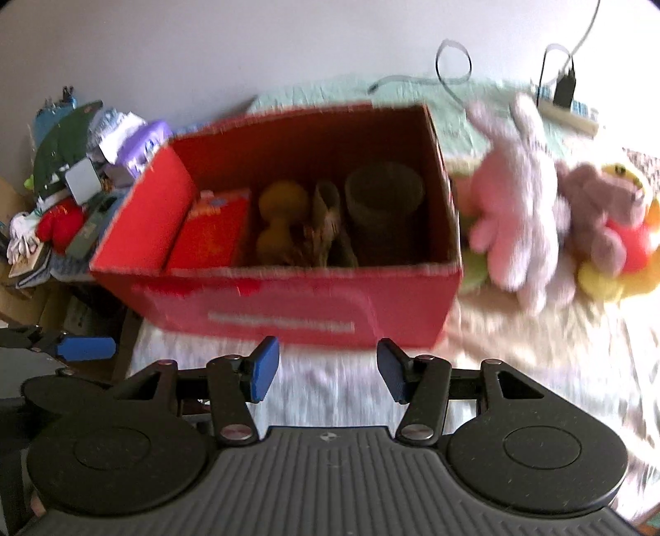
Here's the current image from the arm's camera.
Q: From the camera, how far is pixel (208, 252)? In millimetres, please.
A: roughly 318 millimetres
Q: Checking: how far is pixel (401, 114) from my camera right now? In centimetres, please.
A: roughly 27.2 centimetres
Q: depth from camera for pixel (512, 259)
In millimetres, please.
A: roughly 225 millimetres
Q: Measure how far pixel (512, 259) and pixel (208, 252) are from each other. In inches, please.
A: roughly 11.8 inches
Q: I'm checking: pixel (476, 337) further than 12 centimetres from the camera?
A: yes
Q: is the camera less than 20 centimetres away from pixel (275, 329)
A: no
